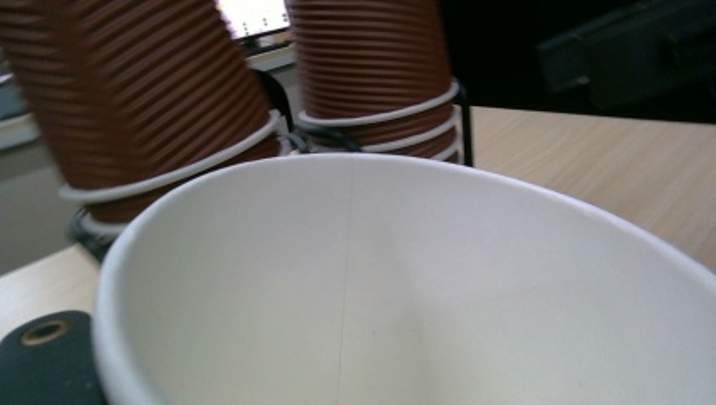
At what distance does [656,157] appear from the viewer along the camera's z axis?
1.120ft

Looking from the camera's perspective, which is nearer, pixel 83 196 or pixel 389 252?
pixel 389 252

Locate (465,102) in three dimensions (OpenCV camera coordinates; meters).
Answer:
(0.062, -0.059, 0.213)

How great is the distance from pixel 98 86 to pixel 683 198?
37.4cm

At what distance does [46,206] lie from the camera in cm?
128.7

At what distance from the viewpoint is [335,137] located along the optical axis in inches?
6.94

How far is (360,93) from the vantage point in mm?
171

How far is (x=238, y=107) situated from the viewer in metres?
0.135

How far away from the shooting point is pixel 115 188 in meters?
0.119

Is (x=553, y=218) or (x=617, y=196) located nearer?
(x=553, y=218)

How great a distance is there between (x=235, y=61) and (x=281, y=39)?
197.6 cm

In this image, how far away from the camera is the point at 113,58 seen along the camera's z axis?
11.0 cm

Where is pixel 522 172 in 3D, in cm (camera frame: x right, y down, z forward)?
(16.5, -3.0, 36.9)

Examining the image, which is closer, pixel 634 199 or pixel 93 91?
pixel 93 91

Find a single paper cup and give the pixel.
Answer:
[355,287]

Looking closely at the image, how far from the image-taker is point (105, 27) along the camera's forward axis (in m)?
0.108

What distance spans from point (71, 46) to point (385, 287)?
0.375ft

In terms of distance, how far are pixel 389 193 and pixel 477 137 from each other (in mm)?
416
